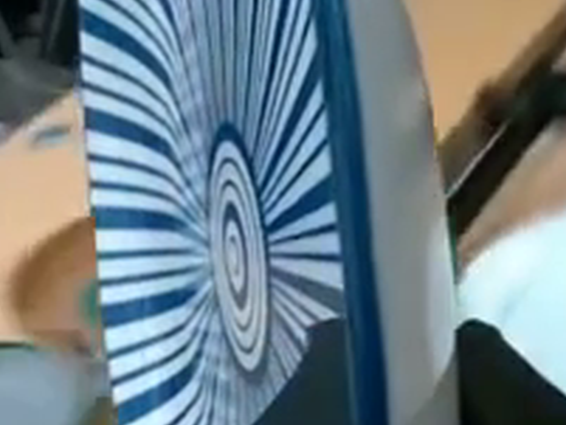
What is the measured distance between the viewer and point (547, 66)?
0.981 metres

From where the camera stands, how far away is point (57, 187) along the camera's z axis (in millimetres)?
1162

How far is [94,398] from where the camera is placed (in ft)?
2.128

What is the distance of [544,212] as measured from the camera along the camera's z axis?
73.7 centimetres

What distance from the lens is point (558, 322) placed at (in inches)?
23.11

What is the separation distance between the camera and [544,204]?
75.0 cm

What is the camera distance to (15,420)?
0.679 metres

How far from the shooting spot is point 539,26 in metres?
1.077

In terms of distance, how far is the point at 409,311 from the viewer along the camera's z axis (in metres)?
0.073
